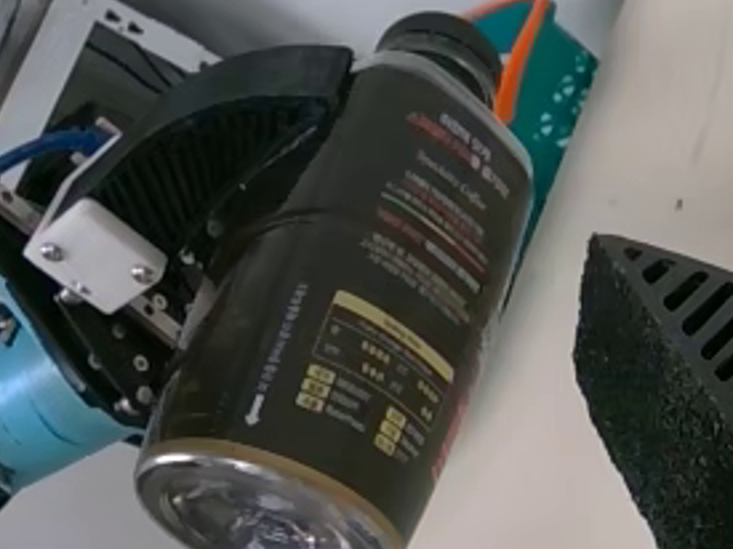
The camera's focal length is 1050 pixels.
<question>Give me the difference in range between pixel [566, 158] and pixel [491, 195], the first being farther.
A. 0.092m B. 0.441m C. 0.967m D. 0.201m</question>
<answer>B. 0.441m</answer>
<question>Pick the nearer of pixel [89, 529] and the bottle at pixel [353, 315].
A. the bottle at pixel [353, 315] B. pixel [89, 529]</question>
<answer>A. the bottle at pixel [353, 315]</answer>
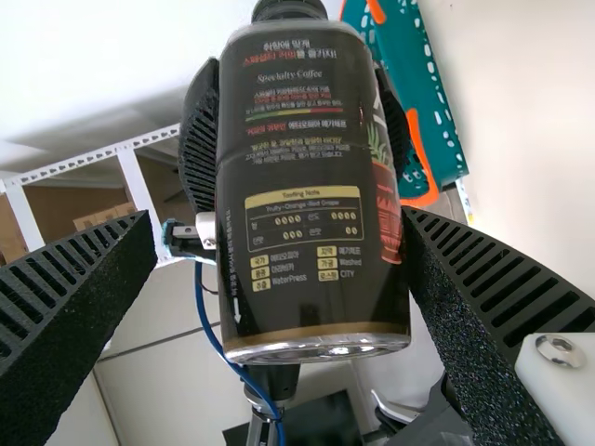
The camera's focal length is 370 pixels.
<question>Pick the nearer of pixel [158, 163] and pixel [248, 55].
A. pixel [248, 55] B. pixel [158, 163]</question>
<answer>A. pixel [248, 55]</answer>
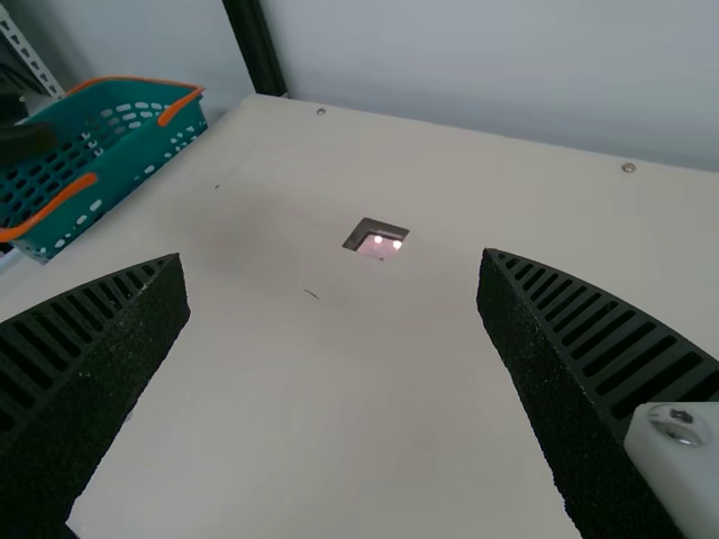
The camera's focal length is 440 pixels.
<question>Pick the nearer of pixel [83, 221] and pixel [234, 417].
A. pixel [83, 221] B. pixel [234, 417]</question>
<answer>B. pixel [234, 417]</answer>
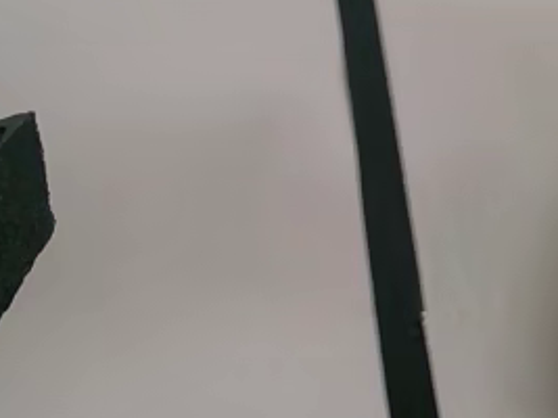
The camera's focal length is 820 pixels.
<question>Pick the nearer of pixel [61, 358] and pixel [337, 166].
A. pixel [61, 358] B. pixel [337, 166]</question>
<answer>A. pixel [61, 358]</answer>
